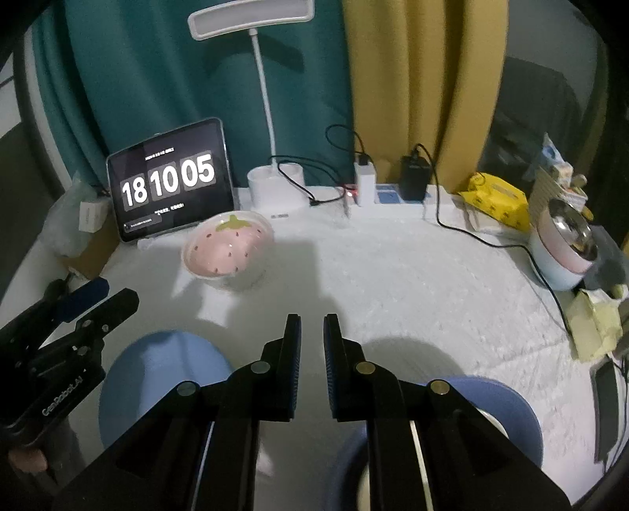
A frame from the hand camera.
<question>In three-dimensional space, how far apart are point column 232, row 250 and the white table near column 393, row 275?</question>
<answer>about 0.228 meters</answer>
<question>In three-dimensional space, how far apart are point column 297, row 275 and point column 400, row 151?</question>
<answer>about 0.256 meters</answer>
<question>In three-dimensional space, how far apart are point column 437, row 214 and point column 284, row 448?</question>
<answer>about 0.359 meters</answer>
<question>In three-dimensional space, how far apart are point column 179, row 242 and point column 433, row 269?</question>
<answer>about 0.402 meters</answer>
